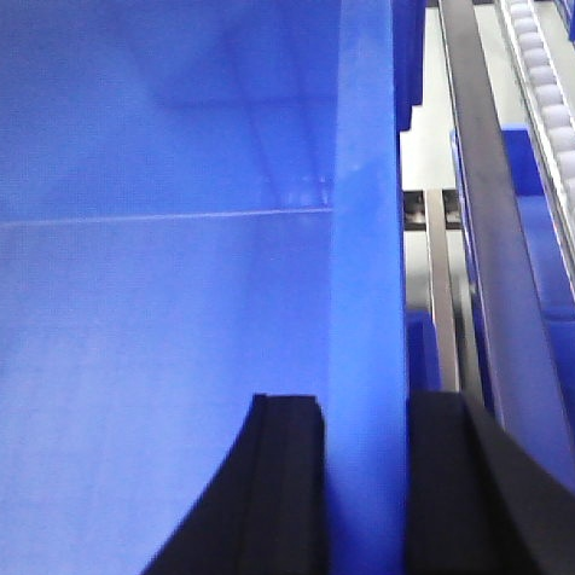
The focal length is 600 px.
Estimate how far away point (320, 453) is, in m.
0.097
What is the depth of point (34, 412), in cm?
30.3
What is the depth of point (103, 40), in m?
0.261
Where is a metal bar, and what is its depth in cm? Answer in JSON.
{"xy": [530, 411], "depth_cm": 31.3}
